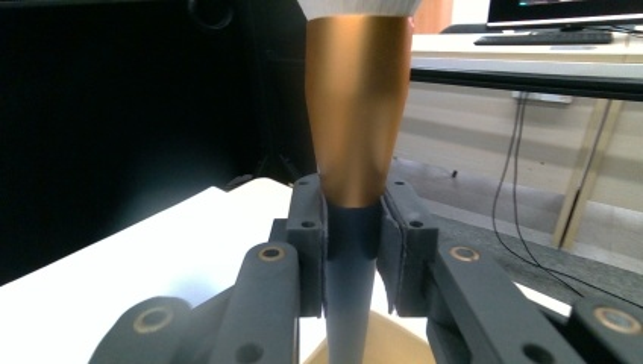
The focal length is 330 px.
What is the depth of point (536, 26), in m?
1.31
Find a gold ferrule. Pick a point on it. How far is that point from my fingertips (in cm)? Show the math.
Where the fingertips would meet: at (346, 200), depth ≈ 11.2 cm
Gold ferrule: at (358, 44), depth ≈ 6.8 cm
Forward = object depth - fingertip depth = 6.8 - 11.2 = -4.4 cm
Right of the fingertips ≈ -0.1 cm
Down from the fingertips ≈ -3.5 cm
Distance = √(forward² + right² + down²) = √((-4.4)² + (-0.1)² + (-3.5)²) = 5.6 cm
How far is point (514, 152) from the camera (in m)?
1.22
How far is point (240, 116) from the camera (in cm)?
142.2
